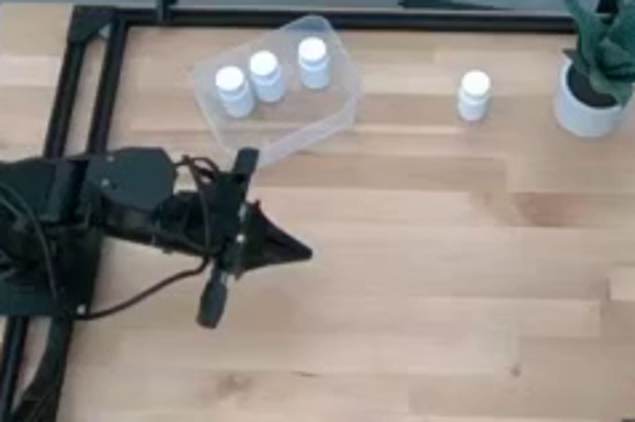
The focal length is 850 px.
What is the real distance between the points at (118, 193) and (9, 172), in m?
0.126
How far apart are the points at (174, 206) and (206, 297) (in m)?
0.095
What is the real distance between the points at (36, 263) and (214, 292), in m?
0.243
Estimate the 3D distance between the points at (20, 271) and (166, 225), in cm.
21.2
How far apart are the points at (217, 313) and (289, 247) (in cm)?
11.1
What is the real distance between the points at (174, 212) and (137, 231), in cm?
3.9
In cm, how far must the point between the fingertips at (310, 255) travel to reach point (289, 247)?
2.4
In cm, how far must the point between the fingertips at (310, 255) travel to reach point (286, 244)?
2.8
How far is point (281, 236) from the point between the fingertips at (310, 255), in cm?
3.8
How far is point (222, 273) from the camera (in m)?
0.842
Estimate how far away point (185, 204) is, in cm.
83.3
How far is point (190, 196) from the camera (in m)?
0.836
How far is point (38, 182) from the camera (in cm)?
79.6
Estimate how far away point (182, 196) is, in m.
0.835
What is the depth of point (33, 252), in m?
0.910
